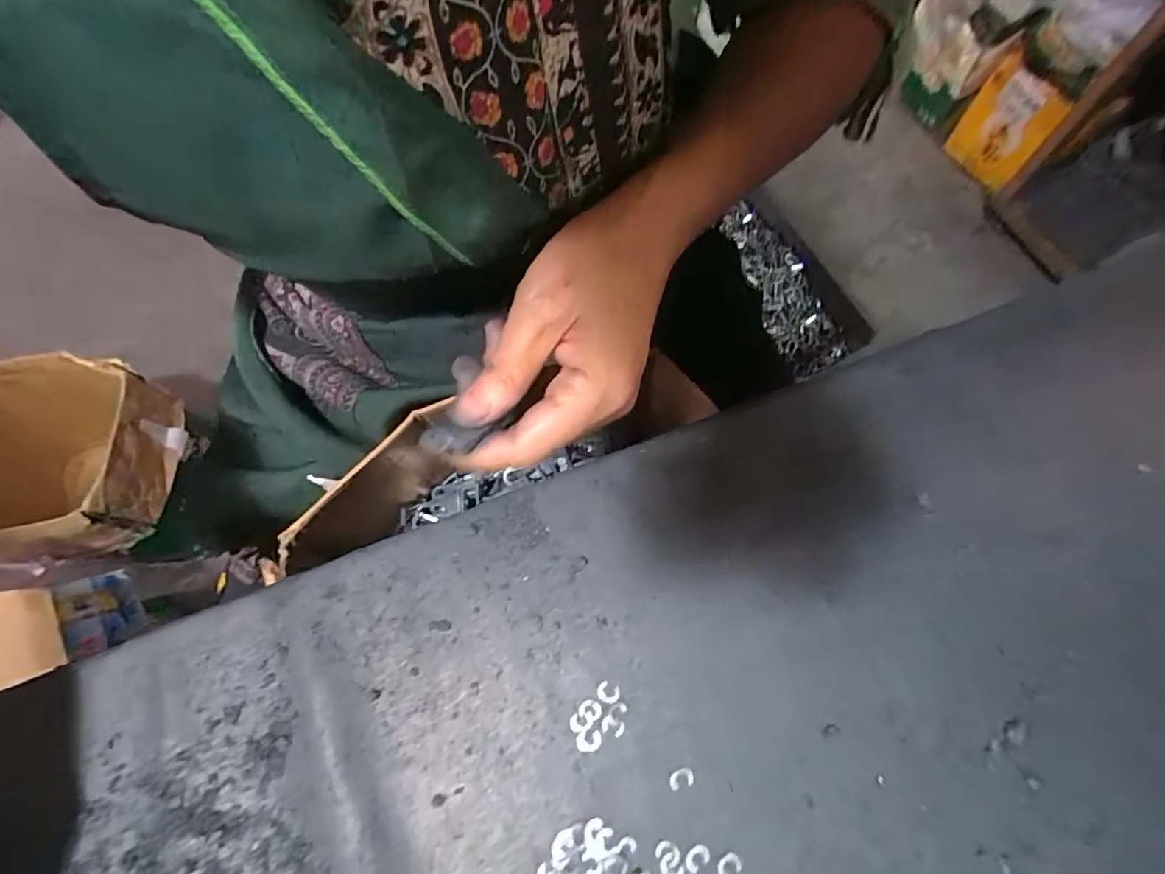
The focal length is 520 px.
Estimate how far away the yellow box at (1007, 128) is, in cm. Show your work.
Opposite edges: (1044, 79), (966, 173)
Real size ≈ 24.0 cm
Size in the image = √((1044 − 966)² + (173 − 79)²) = 122 px
Distance = focal length × real size ÷ size in the image = 520 × 24.0 ÷ 122 = 102.3 cm
